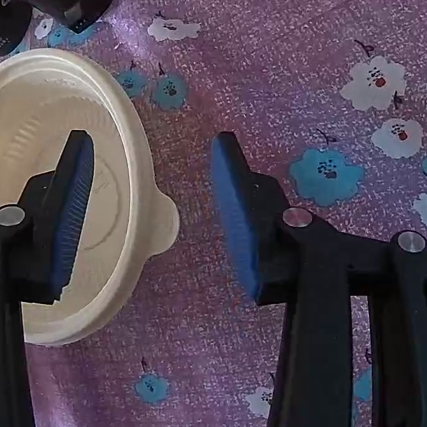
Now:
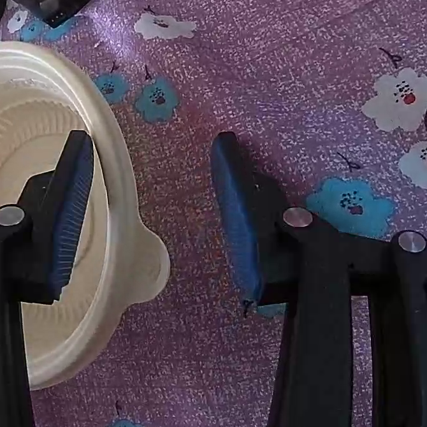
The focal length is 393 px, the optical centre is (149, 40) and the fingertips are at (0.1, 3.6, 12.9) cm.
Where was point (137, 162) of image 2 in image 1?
[154, 145]
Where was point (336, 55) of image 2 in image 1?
[317, 47]
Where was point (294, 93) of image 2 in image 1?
[282, 81]
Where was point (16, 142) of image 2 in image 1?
[50, 135]
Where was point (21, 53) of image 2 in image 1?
[51, 57]
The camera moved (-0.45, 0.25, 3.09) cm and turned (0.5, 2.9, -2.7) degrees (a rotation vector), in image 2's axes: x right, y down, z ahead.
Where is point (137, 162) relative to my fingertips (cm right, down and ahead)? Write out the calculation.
In image 1: (154, 145)
Lens distortion: small
Without the rotation = (154, 145) rotated by (-0.5, -2.9, 2.7) degrees = (129, 148)
Disparity in y = 148 − 162 = -14 px
Pixels from centre = 148 − 40 = 108 px
Depth = (focal length × move down − pixels from centre × move ahead) / disparity = (393 × 0.25 − 108 × 3.09) / (-14) = (98.25 − 333.72) / (-14) = -235.47 / (-14) = 16.8 cm
Right of the camera ≈ -0.5 cm
Down from the camera ≈ 5.4 cm
From the fingertips = (right, down, depth) − fingertips = (-0.5, 5.4, 16.8) − (0.1, 3.6, 12.9) = (-0.6, 1.8, 3.9) cm
Between the fingers? no
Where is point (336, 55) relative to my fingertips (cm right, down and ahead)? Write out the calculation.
In image 1: (317, 47)
Lens distortion: significant, but it mostly cancels in the depth
Without the rotation = (317, 47) rotated by (-0.5, -2.9, 2.7) degrees = (293, 58)
Disparity in x = 293 − 336 = -43 px
Pixels from centre = 293 − 149 = 144 px
Depth = (focal length × move right − pixels from centre × move ahead) / disparity = (393 × (-0.45) − 144 × 3.09) / (-43) = (-176.85 − 444.96) / (-43) = -621.81 / (-43) = 14.5 cm
Right of the camera ≈ 7.5 cm
Down from the camera ≈ 0.6 cm
From the fingertips = (right, down, depth) − fingertips = (7.5, 0.6, 14.5) − (0.1, 3.6, 12.9) = (7.4, -3.0, 1.6) cm
Between the fingers? no
